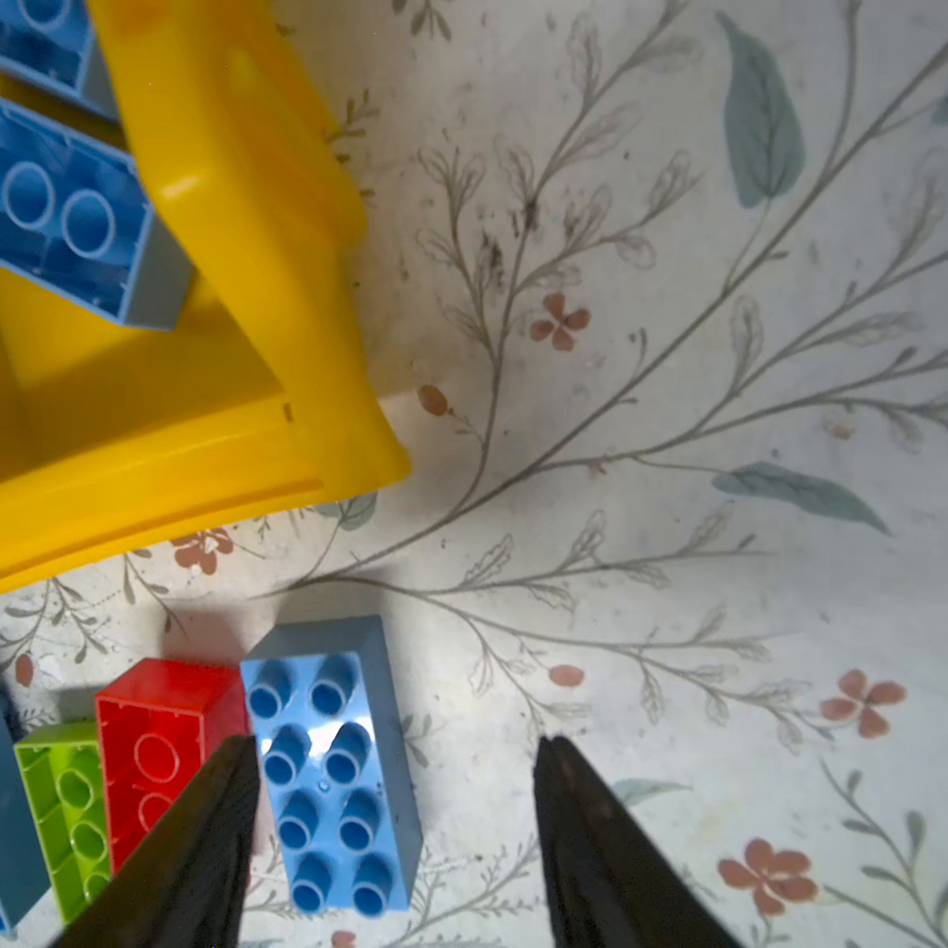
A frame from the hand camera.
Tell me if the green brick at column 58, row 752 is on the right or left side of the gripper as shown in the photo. left
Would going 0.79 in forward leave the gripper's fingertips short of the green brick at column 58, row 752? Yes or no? yes
